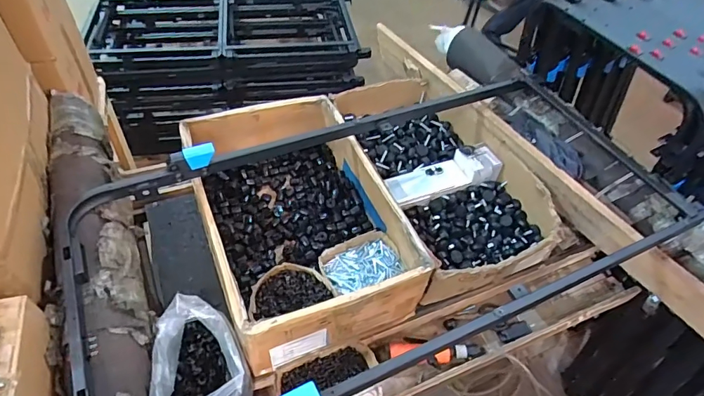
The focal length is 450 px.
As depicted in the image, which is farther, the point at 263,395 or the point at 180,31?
the point at 180,31

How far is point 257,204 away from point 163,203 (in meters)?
0.223

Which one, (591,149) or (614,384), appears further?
(614,384)

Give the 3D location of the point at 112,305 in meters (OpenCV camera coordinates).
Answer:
(-0.360, 0.162, 0.675)

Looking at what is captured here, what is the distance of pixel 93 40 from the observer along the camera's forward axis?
1.762 m

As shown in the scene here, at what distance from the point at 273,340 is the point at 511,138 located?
0.714m

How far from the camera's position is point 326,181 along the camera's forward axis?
1.076m

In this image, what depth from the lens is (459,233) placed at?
3.317 ft

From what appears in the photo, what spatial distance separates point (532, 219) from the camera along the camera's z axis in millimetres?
1038

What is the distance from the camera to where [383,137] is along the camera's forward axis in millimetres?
1212

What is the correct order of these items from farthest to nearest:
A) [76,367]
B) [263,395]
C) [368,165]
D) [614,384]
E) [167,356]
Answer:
[614,384] > [368,165] > [263,395] > [167,356] > [76,367]

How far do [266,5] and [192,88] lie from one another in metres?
0.696

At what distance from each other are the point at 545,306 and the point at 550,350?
2.482ft

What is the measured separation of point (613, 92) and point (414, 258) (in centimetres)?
122.0

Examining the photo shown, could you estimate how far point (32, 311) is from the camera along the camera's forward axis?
597 mm

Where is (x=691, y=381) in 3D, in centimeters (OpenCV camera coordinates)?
(96.8, 52.4, 127.7)

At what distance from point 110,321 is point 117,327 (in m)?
0.013

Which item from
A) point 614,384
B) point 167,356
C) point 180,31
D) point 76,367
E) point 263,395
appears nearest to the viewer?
point 76,367

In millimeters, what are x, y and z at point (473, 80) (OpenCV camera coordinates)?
(346, -334, 1272)

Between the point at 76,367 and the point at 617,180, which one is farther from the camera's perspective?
the point at 617,180

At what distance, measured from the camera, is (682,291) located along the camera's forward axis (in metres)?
0.850

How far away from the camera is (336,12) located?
2.162 metres

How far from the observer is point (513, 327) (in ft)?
3.070
